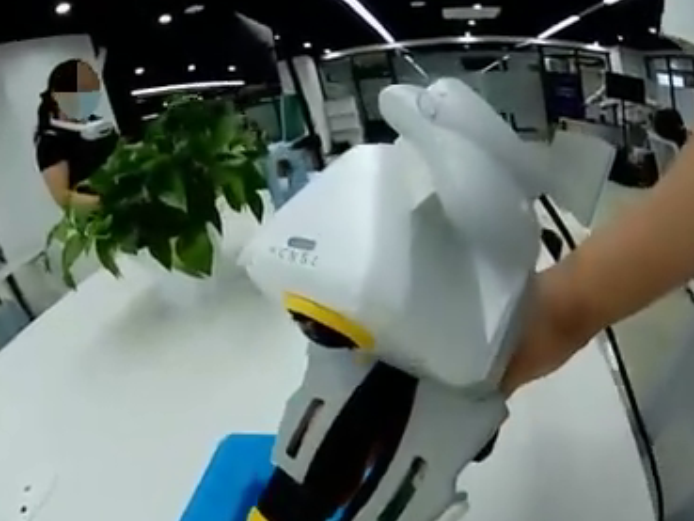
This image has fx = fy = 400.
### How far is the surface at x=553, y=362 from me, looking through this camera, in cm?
Estimated at 14.8 centimeters.

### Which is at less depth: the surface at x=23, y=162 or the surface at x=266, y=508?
That's the surface at x=266, y=508.

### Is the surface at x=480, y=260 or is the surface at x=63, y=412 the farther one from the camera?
Farther: the surface at x=63, y=412

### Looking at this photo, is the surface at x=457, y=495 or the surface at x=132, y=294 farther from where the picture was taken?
Looks like the surface at x=132, y=294.

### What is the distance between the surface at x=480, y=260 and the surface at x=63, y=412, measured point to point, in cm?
That's roughly 56.4 centimeters.

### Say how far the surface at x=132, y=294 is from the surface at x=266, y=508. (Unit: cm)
approx 74.8 centimeters

